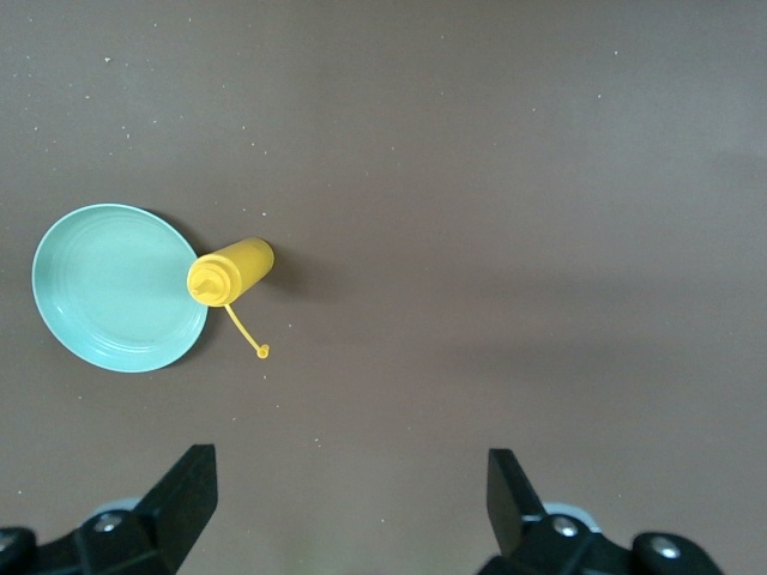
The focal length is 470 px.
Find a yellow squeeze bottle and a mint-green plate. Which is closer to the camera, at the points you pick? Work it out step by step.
Yellow squeeze bottle: at (228, 272), depth: about 39.8 cm
Mint-green plate: at (110, 266), depth: about 53.6 cm
Comparison: 39.8 < 53.6
Closer: yellow squeeze bottle
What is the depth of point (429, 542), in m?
0.64
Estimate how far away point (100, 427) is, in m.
0.59
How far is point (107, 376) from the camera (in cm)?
57.8
